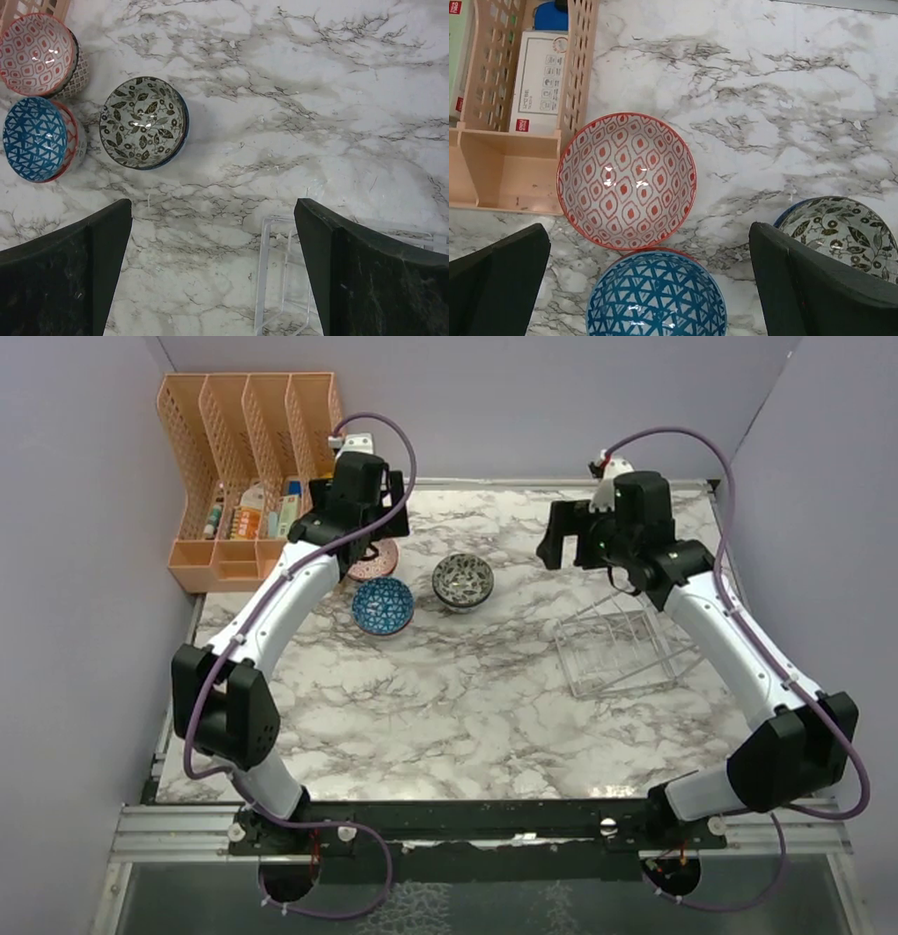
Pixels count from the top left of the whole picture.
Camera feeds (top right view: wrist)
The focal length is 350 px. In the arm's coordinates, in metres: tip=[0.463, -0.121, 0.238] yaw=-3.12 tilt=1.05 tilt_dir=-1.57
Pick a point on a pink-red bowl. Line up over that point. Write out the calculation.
Pink-red bowl: at (628, 180)
Going straight down, the gripper lands at: (647, 239)
Gap right in the image ≈ -0.018 m
Gap up in the image ≈ 0.055 m
Image right, in the arm's axes = (cos(yaw), sin(yaw)) = (cos(-3.12), sin(-3.12)) = (-1.000, -0.022)
Image up, in the arm's axes = (-sin(yaw), cos(yaw)) = (0.022, -1.000)
Move = gap right × image right + gap up × image up = -0.018 × (-1.000, -0.022) + 0.055 × (0.022, -1.000) = (0.019, -0.055) m
Target = tip + move = (0.463, -0.121) + (0.019, -0.055) = (0.482, -0.176) m
Length of the move = √(0.019² + (-0.055)²) = 0.058 m
Lined up before moving (within 0.02 m)? 0.058 ≥ 0.02, so no
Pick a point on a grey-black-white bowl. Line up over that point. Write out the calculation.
Grey-black-white bowl: at (846, 236)
Going straight down, the gripper lands at: (647, 239)
Gap right in the image ≈ 0.197 m
Gap up in the image ≈ 0.002 m
Image right, in the arm's axes = (cos(yaw), sin(yaw)) = (cos(-3.12), sin(-3.12)) = (-1.000, -0.022)
Image up, in the arm's axes = (-sin(yaw), cos(yaw)) = (0.022, -1.000)
Move = gap right × image right + gap up × image up = 0.197 × (-1.000, -0.022) + 0.002 × (0.022, -1.000) = (-0.197, -0.006) m
Target = tip + move = (0.463, -0.121) + (-0.197, -0.006) = (0.266, -0.127) m
Length of the move = √((-0.197)² + (-0.006)²) = 0.197 m
Lined up before moving (within 0.02 m)? 0.197 ≥ 0.02, so no
